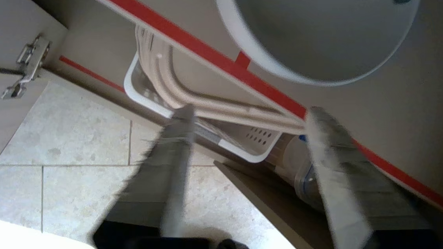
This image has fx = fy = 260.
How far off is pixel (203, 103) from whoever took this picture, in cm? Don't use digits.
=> twenty-seven centimetres
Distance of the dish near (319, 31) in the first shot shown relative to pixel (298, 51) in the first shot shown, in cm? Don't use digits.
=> two centimetres
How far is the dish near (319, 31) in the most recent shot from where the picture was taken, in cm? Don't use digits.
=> sixteen centimetres
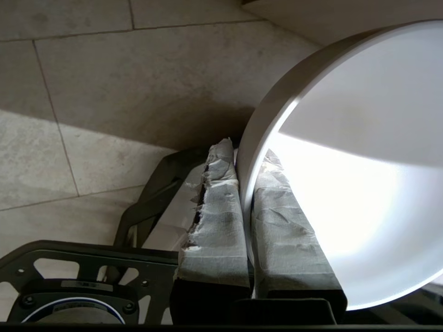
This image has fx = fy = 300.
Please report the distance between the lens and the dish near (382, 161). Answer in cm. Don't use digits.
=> fifteen centimetres
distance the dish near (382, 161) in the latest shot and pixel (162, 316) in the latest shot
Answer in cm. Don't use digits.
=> twenty-nine centimetres
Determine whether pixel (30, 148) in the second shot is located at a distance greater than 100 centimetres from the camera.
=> no
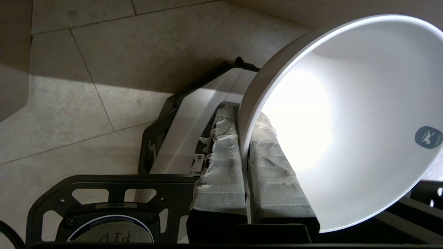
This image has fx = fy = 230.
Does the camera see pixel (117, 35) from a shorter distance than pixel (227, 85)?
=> no
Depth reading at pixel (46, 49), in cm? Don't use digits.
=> sixty-two centimetres
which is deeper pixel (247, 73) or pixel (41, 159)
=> pixel (41, 159)
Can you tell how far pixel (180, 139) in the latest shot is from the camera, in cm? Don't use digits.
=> fifty-nine centimetres
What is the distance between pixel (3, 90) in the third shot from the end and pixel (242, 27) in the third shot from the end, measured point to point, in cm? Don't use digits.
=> forty-two centimetres
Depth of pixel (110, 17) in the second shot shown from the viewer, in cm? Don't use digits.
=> fifty-six centimetres
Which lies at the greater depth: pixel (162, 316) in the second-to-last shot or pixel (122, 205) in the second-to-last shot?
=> pixel (122, 205) in the second-to-last shot
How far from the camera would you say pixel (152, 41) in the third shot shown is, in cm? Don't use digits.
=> sixty-nine centimetres
